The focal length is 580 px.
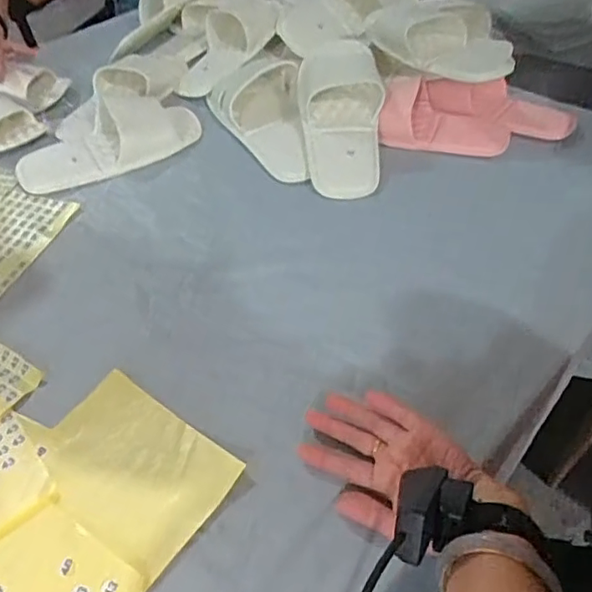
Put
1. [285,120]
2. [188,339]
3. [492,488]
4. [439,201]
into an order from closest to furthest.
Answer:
1. [492,488]
2. [188,339]
3. [439,201]
4. [285,120]

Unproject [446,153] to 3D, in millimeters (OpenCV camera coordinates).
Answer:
(185, -176, 711)

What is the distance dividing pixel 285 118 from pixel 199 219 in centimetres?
22.6

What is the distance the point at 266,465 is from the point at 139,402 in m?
0.124

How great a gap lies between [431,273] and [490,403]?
151 mm

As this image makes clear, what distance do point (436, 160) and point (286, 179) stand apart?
18.8cm

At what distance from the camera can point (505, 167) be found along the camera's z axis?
2.296 ft

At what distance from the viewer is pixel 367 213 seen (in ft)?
2.156

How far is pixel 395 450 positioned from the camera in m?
0.427

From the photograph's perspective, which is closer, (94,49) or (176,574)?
(176,574)

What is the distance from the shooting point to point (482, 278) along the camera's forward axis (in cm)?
58.7

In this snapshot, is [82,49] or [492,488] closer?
[492,488]

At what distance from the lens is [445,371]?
0.516 m

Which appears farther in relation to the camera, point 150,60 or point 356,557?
point 150,60

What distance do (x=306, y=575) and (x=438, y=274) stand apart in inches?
12.53

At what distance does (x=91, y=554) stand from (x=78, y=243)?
36.9cm

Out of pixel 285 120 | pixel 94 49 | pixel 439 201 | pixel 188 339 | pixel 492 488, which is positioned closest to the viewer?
pixel 492 488

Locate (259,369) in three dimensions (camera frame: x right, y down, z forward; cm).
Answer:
(-3.3, 6.7, 52.8)

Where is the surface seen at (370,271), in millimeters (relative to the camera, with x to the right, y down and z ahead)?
(77, -26, 595)

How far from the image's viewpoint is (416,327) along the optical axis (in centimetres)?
55.2

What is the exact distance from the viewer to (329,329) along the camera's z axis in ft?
1.788

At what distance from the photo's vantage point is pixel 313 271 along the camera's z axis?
605mm

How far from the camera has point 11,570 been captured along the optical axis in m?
0.409
